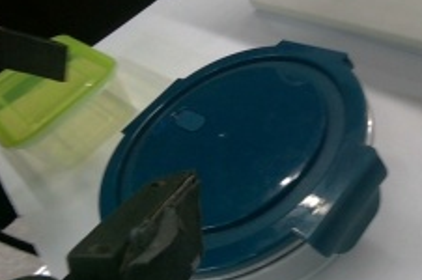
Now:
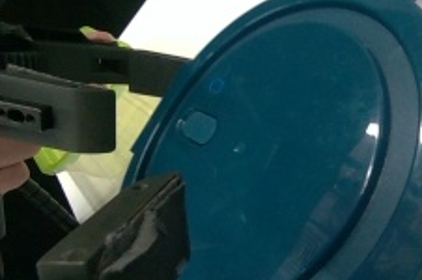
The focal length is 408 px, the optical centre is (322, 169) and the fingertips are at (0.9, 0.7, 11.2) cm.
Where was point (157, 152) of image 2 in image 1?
[149, 134]
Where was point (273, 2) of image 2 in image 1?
[256, 50]
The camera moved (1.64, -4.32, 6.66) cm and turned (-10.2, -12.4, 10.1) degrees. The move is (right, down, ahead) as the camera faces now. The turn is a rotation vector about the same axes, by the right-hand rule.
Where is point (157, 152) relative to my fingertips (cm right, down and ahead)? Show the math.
Match in image 1: (149, 134)
Lens distortion: small
With the camera's turn undone = (149, 134) rotated by (10.2, 12.4, -10.1) degrees = (233, 86)
Shift in x = 233 - 157 = 76 px
Pixels from centre = 233 - 322 = -89 px
Depth = (focal length · move right - pixels from centre · move ahead) / shift = (408 · 1.64 - (-89) · 6.66) / 76 = (669.12 - (-592.74)) / 76 = 1261.86 / 76 = 16.6 cm
Right of the camera = (x - centre x) · depth / focal length = (157 - 322) · 16.6 / 408 = -6.7 cm
Down from the camera = (y - centre y) · depth / focal length = (152 - 169) · 16.6 / 408 = -0.7 cm
Offset = (right, down, depth) - fingertips = (-6.7, -0.7, 16.6) - (0.9, 0.7, 11.2) = (-7.6, -1.4, 5.4) cm
Between the fingers? no
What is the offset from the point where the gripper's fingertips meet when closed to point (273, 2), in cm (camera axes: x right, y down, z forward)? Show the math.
Match in image 1: (256, 50)
Lens distortion: small
With the camera's turn undone = (256, 50) rotated by (10.2, 12.4, -10.1) degrees = (316, -24)
Shift in x = 316 - 273 = 43 px
Pixels from centre = 316 - 322 = -6 px
Depth = (focal length · move right - pixels from centre · move ahead) / shift = (408 · 1.64 - (-6) · 6.66) / 43 = (669.12 - (-39.96)) / 43 = 709.08 / 43 = 16.5 cm
Right of the camera = (x - centre x) · depth / focal length = (273 - 322) · 16.5 / 408 = -2.0 cm
Down from the camera = (y - centre y) · depth / focal length = (2 - 169) · 16.5 / 408 = -6.8 cm
Offset = (right, down, depth) - fingertips = (-2.0, -6.8, 16.5) - (0.9, 0.7, 11.2) = (-2.9, -7.5, 5.3) cm
Between the fingers? no
